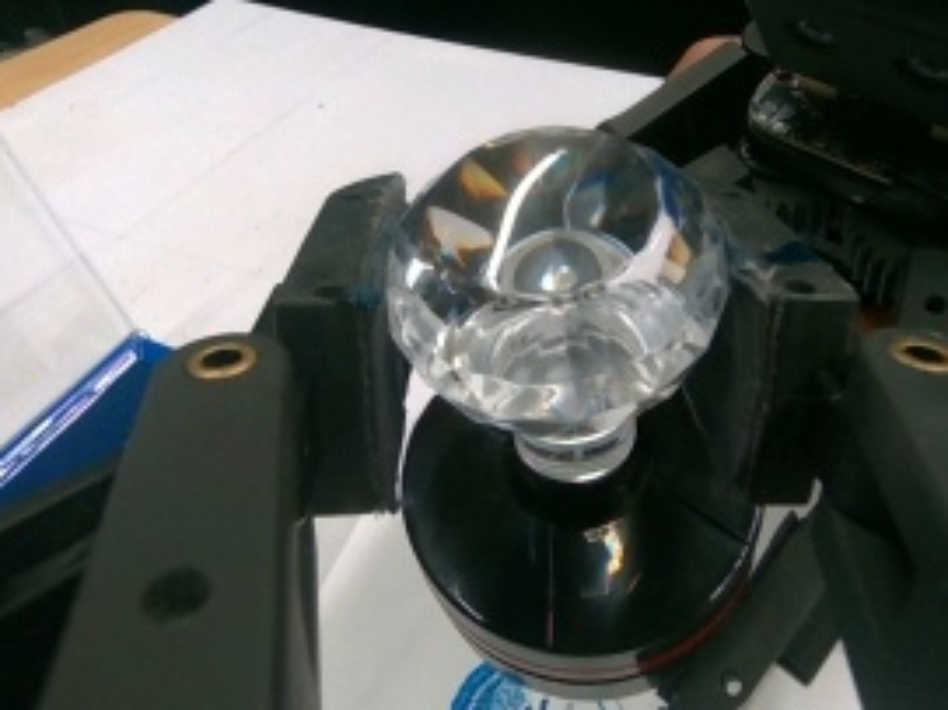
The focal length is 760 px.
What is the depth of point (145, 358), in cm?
26.5
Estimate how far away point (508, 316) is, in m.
0.083
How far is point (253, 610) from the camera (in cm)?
5.1
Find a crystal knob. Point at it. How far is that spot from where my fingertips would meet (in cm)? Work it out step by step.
Where the fingertips would meet: at (531, 258), depth ~ 10.8 cm
Crystal knob: at (554, 253), depth ~ 8.7 cm
Ahead = object depth - fingertip depth = 8.7 - 10.8 = -2.1 cm
Right of the fingertips ~ 0.2 cm
Down from the fingertips ~ 0.0 cm
Distance = sqrt(ahead**2 + right**2 + down**2) = sqrt((-2.1)**2 + 0.2**2 + 0.0**2) = 2.1 cm
